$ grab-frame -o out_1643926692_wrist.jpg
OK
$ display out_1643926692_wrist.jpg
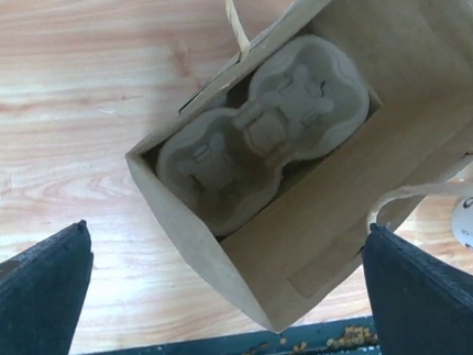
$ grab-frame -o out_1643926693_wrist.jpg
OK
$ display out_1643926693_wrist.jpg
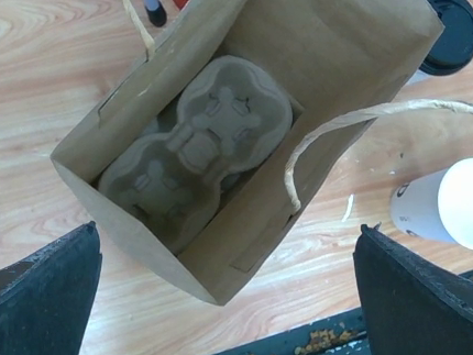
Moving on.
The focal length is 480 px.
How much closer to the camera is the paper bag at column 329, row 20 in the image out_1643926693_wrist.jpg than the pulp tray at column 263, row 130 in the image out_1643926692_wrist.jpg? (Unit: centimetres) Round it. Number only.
11
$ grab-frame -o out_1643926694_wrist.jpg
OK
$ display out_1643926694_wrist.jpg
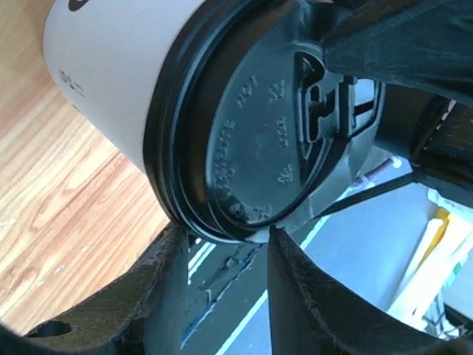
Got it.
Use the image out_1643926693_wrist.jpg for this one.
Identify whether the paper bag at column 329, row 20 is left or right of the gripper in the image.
right
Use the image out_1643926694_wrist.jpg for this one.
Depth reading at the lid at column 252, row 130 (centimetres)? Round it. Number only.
13
